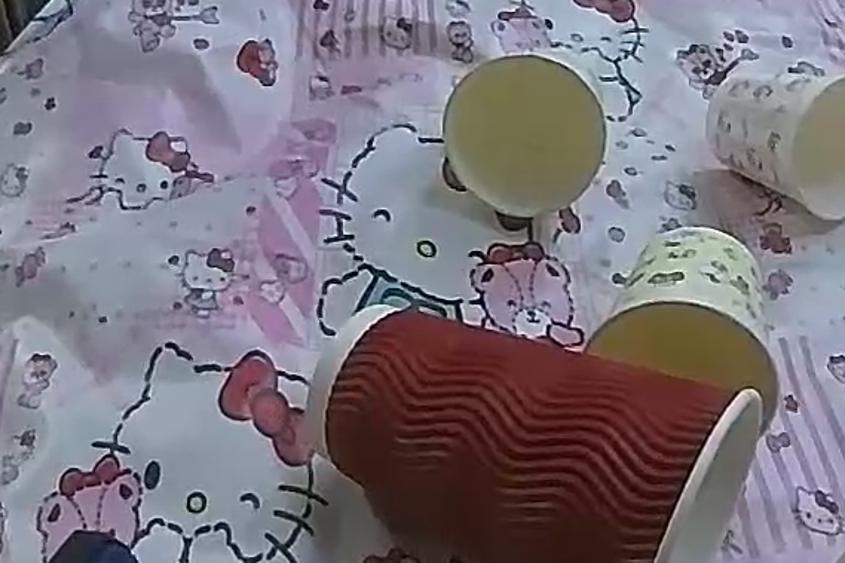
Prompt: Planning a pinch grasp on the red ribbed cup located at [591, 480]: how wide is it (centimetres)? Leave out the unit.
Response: 6.9

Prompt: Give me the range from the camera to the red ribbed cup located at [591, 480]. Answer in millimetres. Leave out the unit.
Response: 237

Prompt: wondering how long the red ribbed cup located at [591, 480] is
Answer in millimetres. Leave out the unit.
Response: 137

